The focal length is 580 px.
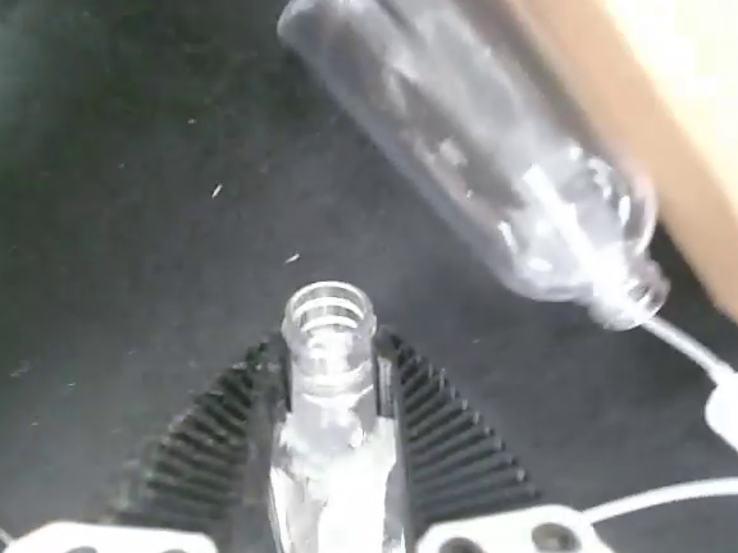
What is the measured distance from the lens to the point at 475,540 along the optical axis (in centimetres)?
7.6

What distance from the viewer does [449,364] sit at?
18.4 cm

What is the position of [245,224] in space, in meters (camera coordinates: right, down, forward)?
(-0.036, -0.015, 0.168)

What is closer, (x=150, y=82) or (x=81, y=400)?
(x=150, y=82)

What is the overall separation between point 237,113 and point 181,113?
0.60 inches

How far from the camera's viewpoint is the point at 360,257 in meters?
0.17

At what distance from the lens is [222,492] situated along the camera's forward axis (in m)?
0.09

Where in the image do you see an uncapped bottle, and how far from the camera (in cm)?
(329,360), 11.7 cm

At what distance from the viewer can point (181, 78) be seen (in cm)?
15.6

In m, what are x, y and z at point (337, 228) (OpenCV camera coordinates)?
(-0.009, -0.014, 0.169)

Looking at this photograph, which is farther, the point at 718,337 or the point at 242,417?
the point at 718,337

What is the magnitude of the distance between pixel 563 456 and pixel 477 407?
3.5cm

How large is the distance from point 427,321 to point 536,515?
0.10m

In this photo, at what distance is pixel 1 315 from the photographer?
0.18 meters

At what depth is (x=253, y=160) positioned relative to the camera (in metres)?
0.16

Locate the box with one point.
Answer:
(675, 88)

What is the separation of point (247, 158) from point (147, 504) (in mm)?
103

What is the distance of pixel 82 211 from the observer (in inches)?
6.54
